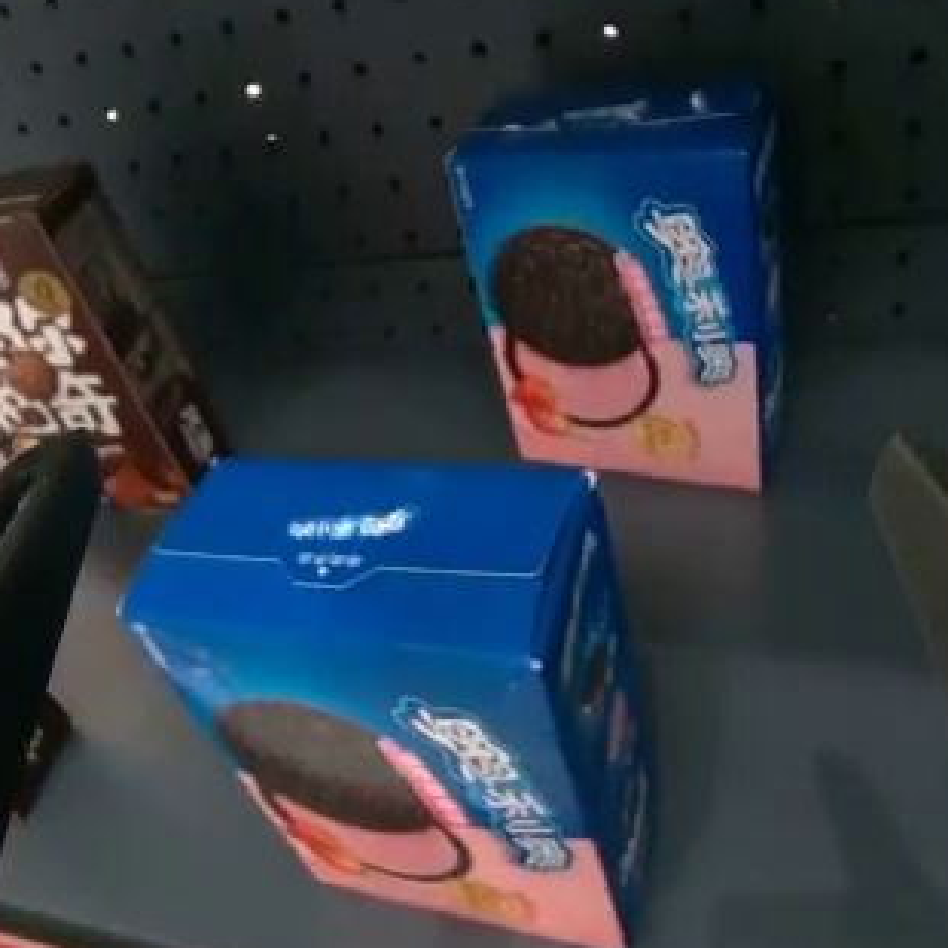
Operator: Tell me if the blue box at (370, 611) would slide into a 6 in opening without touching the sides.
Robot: yes
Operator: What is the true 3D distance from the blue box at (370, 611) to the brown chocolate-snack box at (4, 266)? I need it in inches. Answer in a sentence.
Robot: A string stretched from the blue box at (370, 611) to the brown chocolate-snack box at (4, 266) would measure 10.2 in.
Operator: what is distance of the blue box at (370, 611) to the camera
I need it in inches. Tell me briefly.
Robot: The blue box at (370, 611) sits 7.7 in from the camera.
